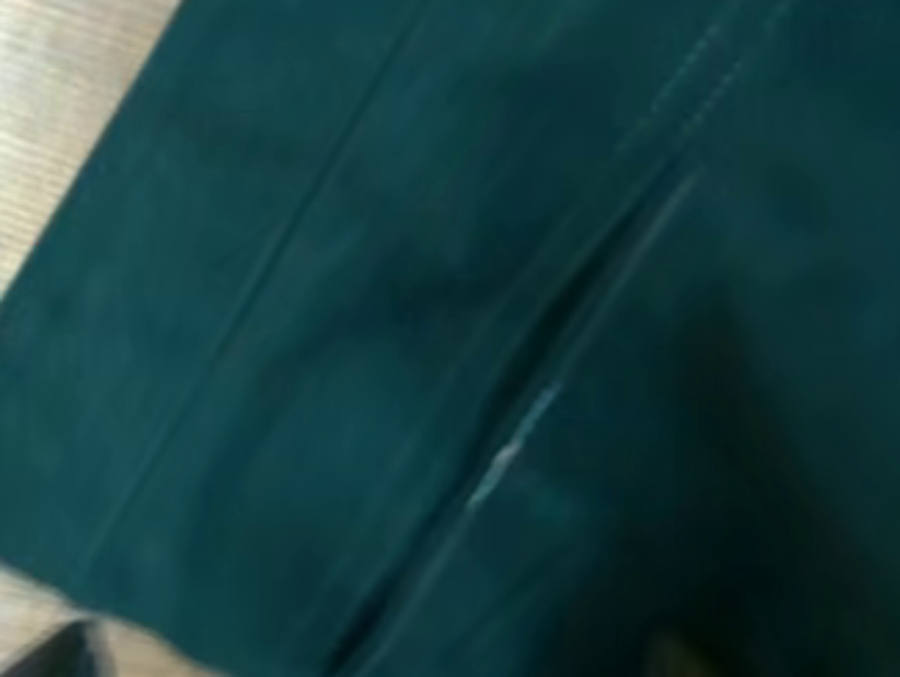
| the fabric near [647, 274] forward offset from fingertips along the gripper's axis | 11.9 cm |
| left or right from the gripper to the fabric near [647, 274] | right |
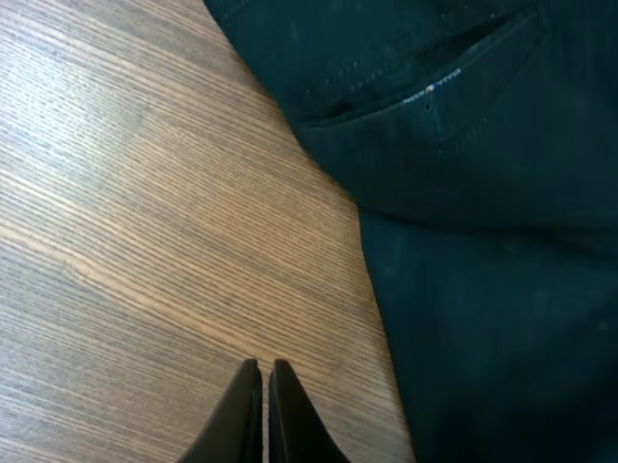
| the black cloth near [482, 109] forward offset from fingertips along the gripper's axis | 10.5 cm |
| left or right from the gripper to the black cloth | right |
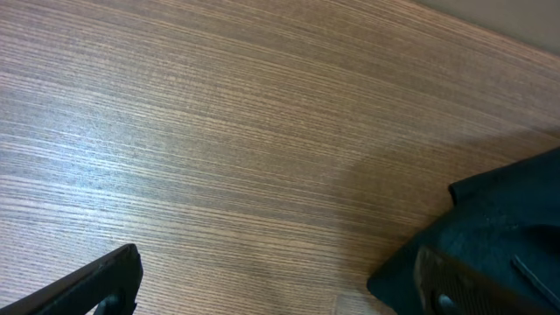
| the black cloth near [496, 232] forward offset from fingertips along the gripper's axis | 9.3 cm |
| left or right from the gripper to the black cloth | right |
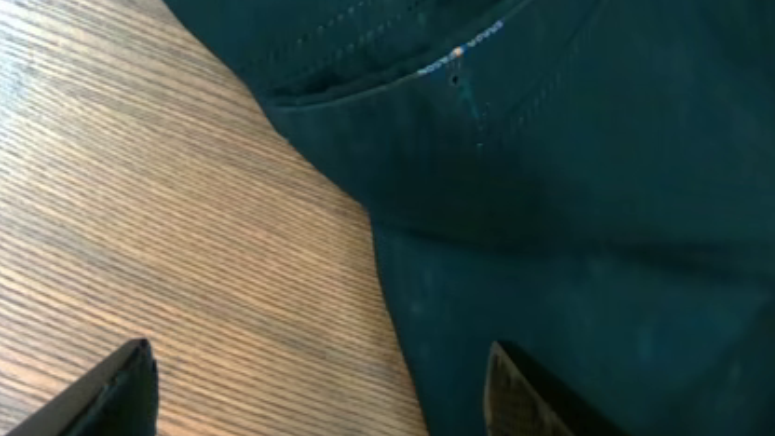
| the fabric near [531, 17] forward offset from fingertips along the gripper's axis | 9.0 cm |
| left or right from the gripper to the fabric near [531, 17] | right |
